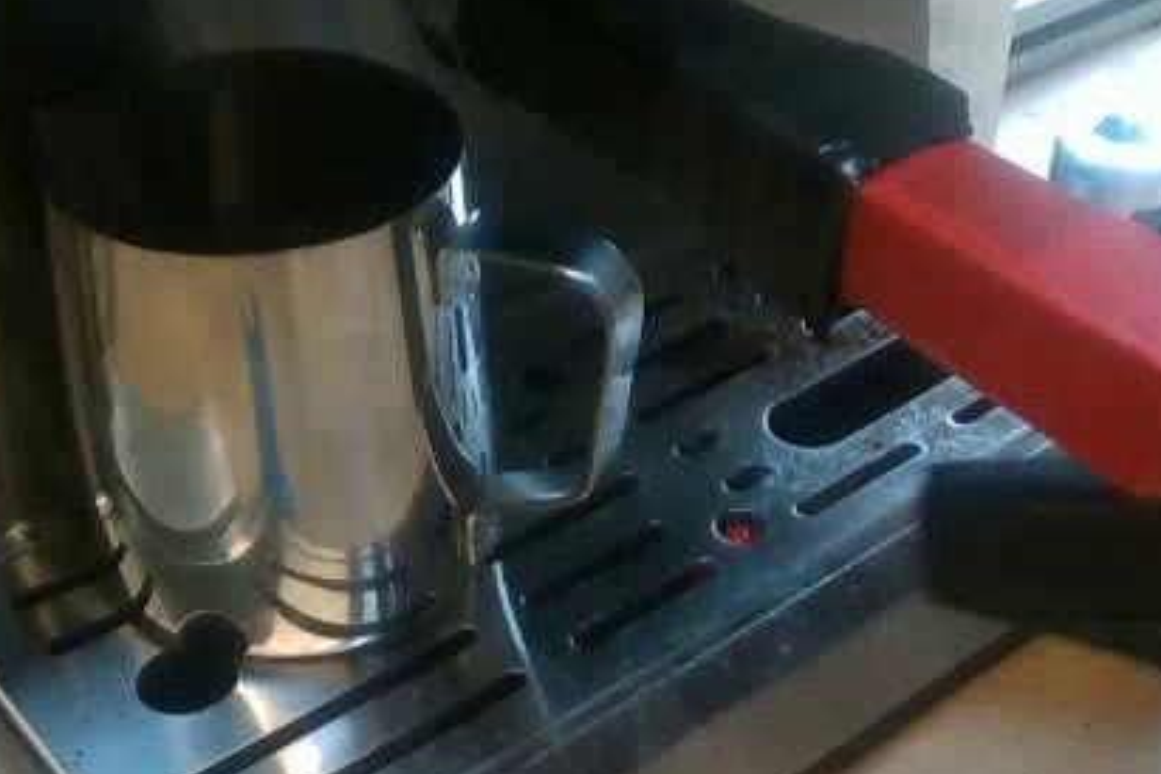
the mug breadth ... 10.4 cm.
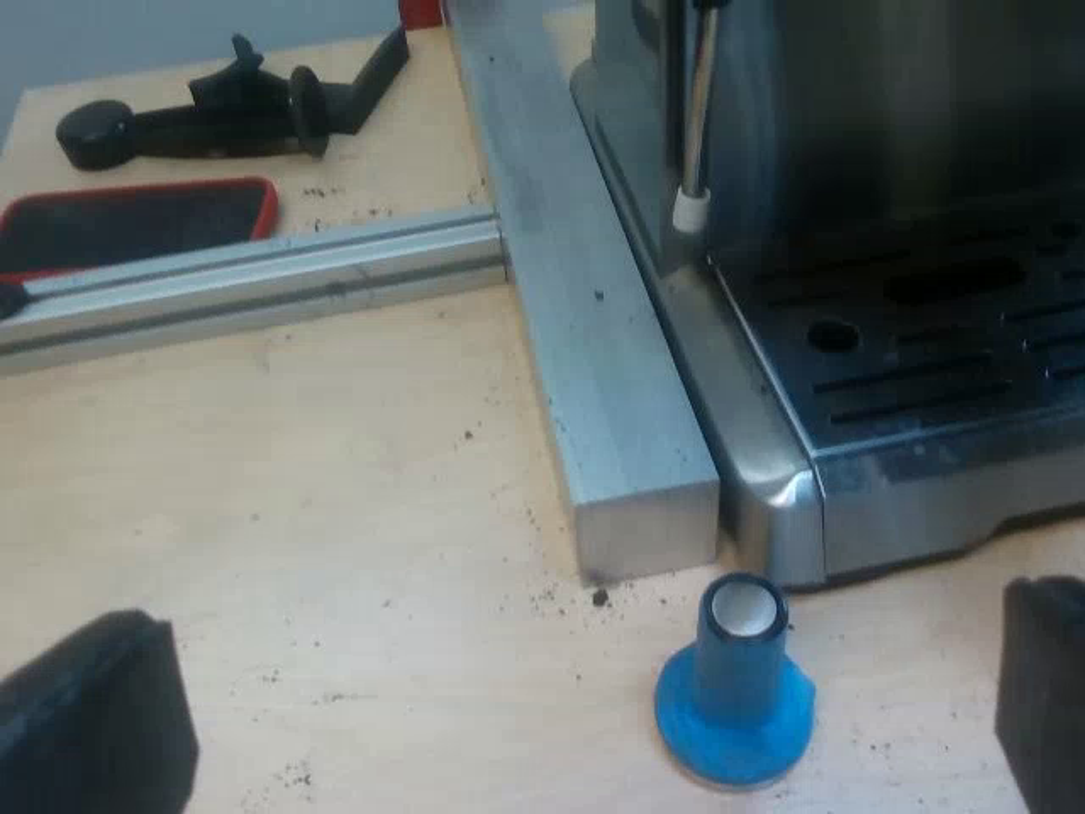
the blue tamper breadth ... 4.6 cm.
